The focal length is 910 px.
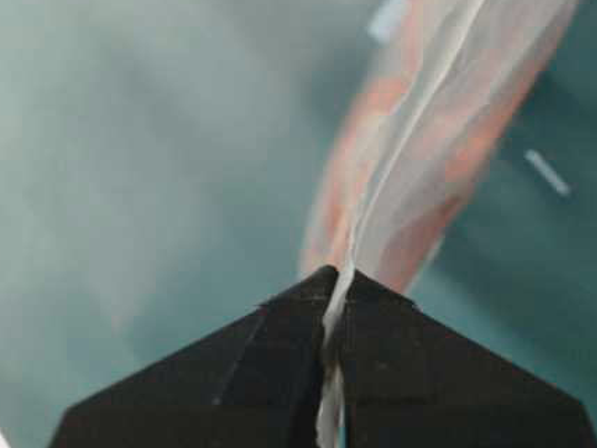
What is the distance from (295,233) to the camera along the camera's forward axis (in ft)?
1.172

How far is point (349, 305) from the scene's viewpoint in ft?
0.436

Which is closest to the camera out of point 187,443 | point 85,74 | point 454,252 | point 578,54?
point 187,443

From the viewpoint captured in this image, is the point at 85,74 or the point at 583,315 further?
the point at 85,74

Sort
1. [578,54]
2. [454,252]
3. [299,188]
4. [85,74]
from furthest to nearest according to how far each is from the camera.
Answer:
[85,74]
[299,188]
[454,252]
[578,54]

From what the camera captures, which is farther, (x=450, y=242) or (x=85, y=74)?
(x=85, y=74)

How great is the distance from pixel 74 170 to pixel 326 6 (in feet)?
0.525

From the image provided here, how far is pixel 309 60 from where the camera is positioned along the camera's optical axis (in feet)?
1.130

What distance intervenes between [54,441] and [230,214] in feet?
0.965

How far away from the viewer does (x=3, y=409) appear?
48.8 centimetres

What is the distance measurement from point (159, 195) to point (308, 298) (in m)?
0.276

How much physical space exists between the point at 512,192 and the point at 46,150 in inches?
9.52

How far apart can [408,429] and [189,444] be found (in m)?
0.020

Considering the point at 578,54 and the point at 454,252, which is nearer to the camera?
the point at 578,54

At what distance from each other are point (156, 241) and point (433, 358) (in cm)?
31.2

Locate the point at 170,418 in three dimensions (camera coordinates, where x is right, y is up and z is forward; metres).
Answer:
(-0.012, -0.019, 0.088)

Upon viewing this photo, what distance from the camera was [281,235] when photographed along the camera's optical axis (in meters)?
0.361

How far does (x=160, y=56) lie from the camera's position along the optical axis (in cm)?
39.1

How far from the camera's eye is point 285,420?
9.5 cm

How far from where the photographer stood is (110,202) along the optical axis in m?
0.421

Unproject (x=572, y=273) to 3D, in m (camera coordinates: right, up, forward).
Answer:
(0.089, -0.016, 0.289)

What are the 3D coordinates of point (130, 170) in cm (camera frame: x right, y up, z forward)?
(-7.5, 2.4, 41.0)

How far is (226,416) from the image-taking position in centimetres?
8.9
